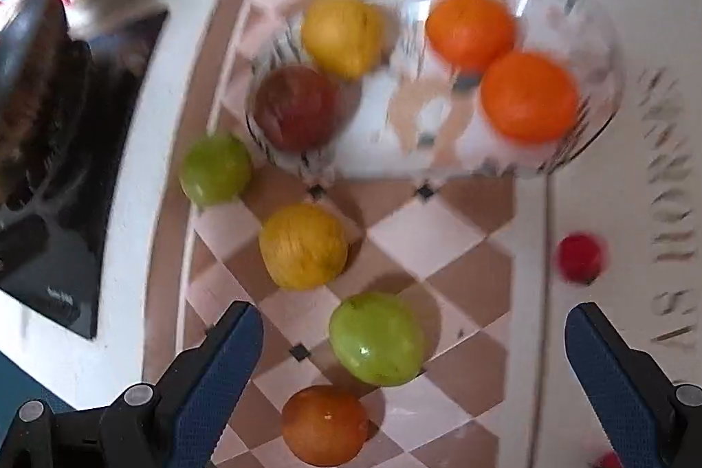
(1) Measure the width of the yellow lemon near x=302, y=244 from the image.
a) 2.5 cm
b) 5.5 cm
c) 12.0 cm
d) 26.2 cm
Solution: b) 5.5 cm
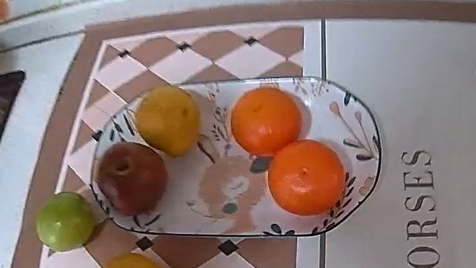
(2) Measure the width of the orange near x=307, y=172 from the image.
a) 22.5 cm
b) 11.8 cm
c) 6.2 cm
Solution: c) 6.2 cm
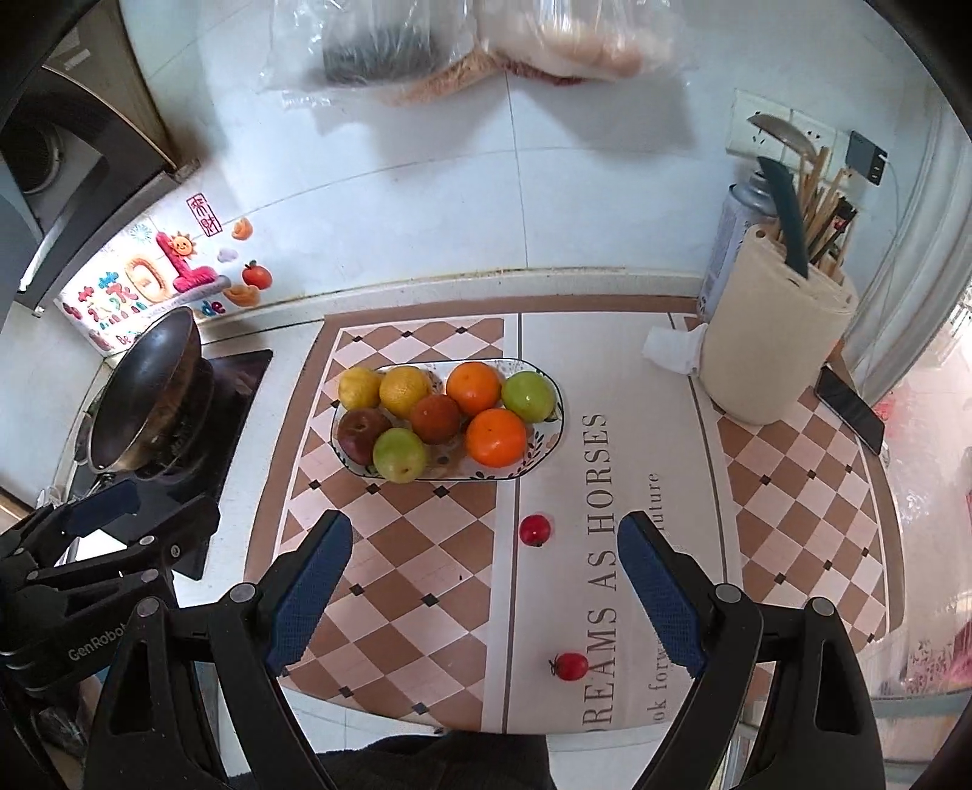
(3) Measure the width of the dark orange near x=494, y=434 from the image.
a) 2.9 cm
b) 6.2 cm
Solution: b) 6.2 cm
